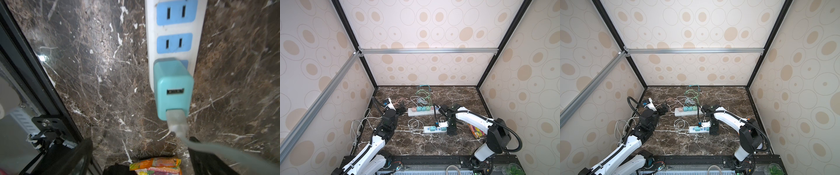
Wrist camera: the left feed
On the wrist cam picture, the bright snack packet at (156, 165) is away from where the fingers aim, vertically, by 182 millimeters down.
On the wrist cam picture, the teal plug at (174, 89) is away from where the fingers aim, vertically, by 47 millimeters up.
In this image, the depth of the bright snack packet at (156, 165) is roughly 239 millimeters.
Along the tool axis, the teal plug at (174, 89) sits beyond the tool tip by 13 millimeters.
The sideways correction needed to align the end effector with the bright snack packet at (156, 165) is 42 millimeters right.
